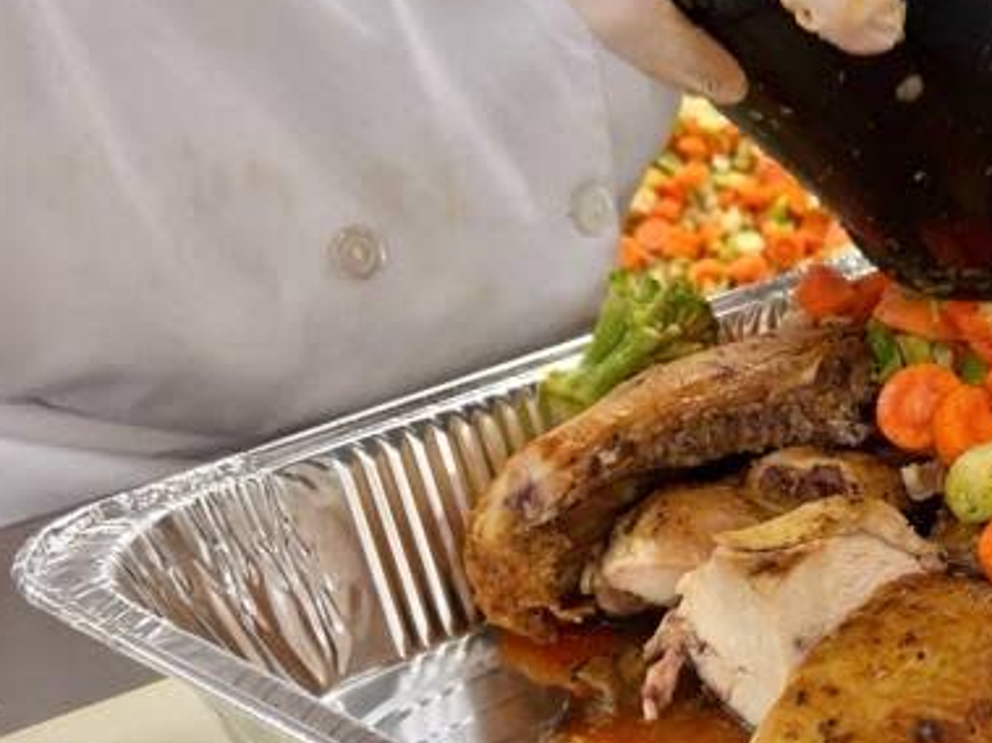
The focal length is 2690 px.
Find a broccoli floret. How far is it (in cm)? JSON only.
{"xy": [632, 338], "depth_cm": 76.5}
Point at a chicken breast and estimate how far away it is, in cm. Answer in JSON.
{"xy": [920, 699], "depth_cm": 60.9}
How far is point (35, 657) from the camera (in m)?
0.75
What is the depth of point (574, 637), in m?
0.76
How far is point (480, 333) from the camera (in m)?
0.89
